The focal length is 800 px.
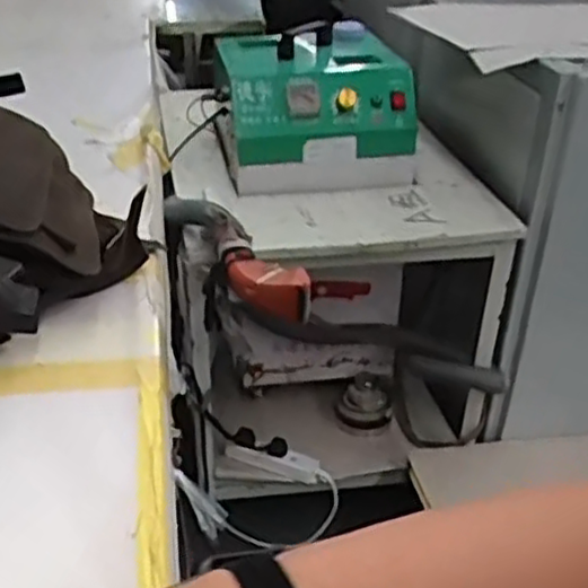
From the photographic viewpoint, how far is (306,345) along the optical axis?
149.2cm

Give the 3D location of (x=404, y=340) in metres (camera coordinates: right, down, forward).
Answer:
(0.197, 0.083, 1.439)

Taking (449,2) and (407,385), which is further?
(449,2)

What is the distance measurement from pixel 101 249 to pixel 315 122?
64.9 centimetres

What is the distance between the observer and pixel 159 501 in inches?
20.76

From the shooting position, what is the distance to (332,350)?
1506 mm

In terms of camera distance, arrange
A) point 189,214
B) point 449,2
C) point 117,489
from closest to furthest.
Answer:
point 117,489, point 189,214, point 449,2

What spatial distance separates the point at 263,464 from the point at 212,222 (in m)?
0.497

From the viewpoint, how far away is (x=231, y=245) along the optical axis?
3.443 ft

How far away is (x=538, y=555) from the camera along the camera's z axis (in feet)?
1.183

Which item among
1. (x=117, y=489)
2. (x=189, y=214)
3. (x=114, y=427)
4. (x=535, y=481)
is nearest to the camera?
(x=117, y=489)

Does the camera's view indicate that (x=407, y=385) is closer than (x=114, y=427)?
No

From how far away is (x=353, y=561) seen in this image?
342 millimetres

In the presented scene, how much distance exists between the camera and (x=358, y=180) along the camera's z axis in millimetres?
1332

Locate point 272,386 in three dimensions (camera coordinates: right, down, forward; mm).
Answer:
(-42, 181, 1549)

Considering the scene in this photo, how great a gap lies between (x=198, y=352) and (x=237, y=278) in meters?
0.251

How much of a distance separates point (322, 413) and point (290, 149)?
53.2cm

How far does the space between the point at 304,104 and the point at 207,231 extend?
1.004ft

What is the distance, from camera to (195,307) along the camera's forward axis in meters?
1.163

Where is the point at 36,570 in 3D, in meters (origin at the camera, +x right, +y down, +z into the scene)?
(-0.157, 0.169, 0.469)

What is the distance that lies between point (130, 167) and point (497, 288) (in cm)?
60.7

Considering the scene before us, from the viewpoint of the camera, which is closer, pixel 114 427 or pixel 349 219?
pixel 114 427

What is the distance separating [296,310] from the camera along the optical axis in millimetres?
956
